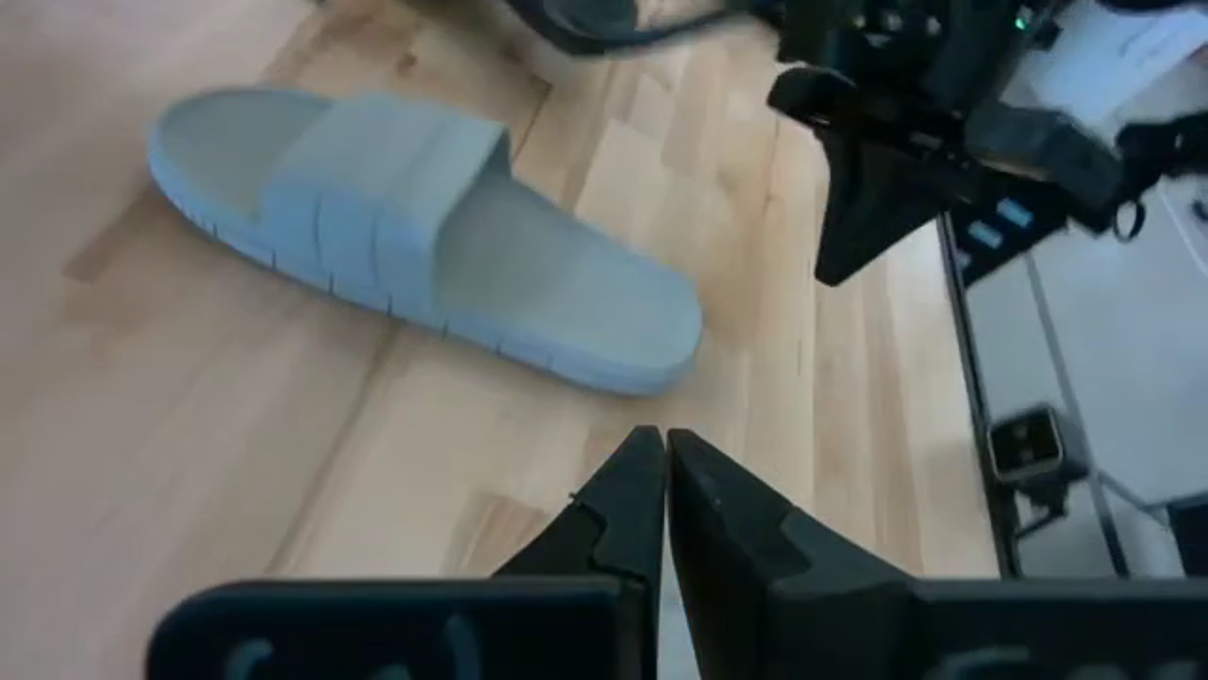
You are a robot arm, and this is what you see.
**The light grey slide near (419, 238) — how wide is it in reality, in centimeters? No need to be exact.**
10 centimeters.

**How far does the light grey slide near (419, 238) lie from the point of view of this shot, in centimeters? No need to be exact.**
25 centimeters.

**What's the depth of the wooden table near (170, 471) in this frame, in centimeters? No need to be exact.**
21 centimeters.

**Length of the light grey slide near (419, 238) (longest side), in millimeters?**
266 millimeters.

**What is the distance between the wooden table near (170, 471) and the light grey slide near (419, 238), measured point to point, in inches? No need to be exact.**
5 inches.

